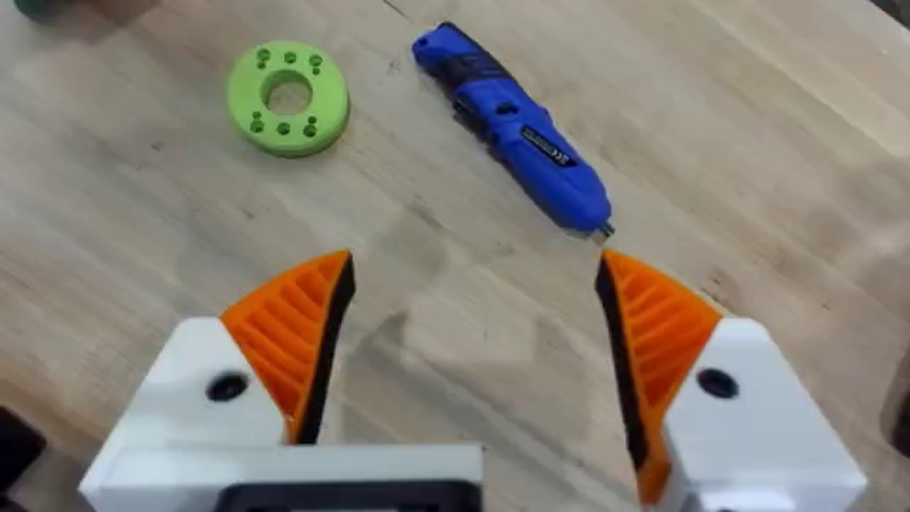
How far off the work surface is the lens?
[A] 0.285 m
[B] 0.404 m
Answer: [B] 0.404 m
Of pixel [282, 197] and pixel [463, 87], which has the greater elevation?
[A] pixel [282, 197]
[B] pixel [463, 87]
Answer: [B] pixel [463, 87]
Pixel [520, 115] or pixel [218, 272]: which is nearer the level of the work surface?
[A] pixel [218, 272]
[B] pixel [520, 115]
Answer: [A] pixel [218, 272]
